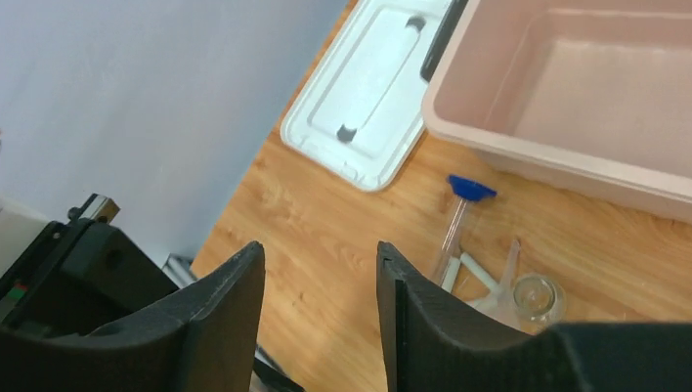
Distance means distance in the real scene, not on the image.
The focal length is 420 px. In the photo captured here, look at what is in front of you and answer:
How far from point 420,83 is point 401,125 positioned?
6.3cm

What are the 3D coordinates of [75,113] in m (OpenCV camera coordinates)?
(-0.337, -0.102, 0.512)

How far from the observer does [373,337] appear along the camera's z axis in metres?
0.477

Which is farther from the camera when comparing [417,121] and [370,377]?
[417,121]

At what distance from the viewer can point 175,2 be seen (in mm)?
539

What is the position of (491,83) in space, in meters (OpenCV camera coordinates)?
(0.148, -0.115, 0.431)

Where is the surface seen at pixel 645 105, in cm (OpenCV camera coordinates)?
(29.0, -8.8, 40.9)

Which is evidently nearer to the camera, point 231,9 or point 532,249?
point 532,249

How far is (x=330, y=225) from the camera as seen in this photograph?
1.832ft

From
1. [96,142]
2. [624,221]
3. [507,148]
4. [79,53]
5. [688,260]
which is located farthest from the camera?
[96,142]

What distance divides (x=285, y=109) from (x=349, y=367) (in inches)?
16.10

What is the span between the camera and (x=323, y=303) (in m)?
0.526

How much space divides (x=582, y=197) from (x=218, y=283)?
0.408 meters

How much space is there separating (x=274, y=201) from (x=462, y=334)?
1.861 ft

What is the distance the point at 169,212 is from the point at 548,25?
0.588 meters

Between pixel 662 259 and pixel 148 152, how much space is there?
2.031 feet

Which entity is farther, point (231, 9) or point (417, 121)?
point (231, 9)

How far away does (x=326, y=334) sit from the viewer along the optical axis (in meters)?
0.508

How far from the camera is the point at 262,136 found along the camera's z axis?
73.3 centimetres

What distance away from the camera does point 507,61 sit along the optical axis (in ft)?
1.451

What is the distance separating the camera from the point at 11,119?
18.41 inches

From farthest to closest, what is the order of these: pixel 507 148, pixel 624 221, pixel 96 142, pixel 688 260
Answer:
pixel 96 142, pixel 624 221, pixel 688 260, pixel 507 148

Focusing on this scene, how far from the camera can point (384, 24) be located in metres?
0.620
